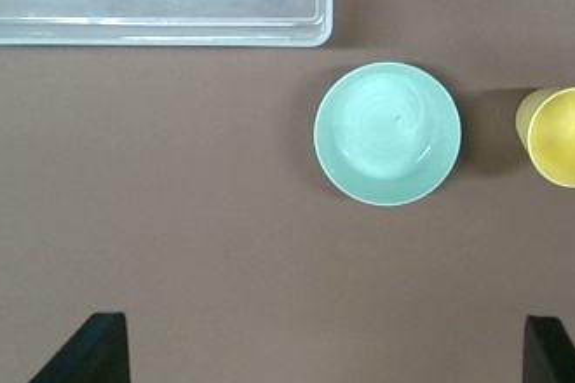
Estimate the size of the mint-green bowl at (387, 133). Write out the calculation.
Real size ~ 12.1 cm
Edges: (314, 134), (460, 134)
Size in the image = 460 - 314 = 146 px
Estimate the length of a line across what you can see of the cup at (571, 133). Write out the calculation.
Real size ~ 8.1 cm
Edges: (571, 87), (571, 187)
Size in the image = 187 - 87 = 100 px
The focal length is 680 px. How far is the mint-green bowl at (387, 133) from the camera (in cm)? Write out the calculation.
Distance = focal length * real size / size in the image = 680 * 12.1 / 146 = 56.4 cm
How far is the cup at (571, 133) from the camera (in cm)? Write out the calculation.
Distance = focal length * real size / size in the image = 680 * 8.1 / 100 = 55.1 cm
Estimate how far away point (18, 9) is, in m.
0.572
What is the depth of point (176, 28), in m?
0.578
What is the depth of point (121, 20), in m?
0.575
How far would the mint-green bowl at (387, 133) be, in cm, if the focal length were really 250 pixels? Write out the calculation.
Distance = focal length * real size / size in the image = 250 * 12.1 / 146 = 20.7 cm
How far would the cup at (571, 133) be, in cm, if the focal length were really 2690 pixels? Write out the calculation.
Distance = focal length * real size / size in the image = 2690 * 8.1 / 100 = 217.9 cm
